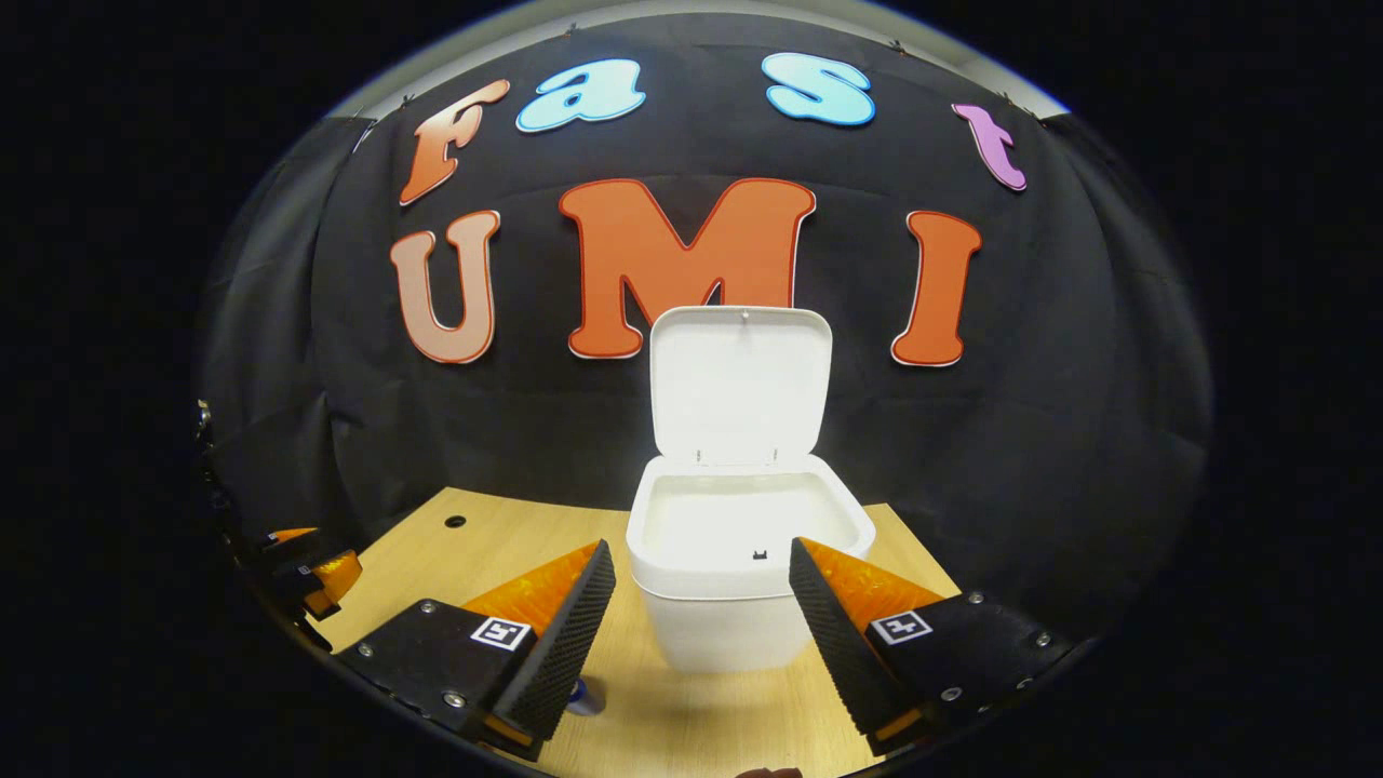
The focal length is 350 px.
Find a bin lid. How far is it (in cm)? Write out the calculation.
Position in the image: (737, 354)
Opposite edges: (650, 385), (827, 385)
Size in the image = 827 - 650 = 177 px
True size ≈ 19.2 cm
Depth = focal length * true size / size in the image = 350 * 19.2 / 177 = 38.0 cm
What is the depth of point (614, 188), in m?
0.407
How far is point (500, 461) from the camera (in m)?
0.649
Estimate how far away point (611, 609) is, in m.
0.425
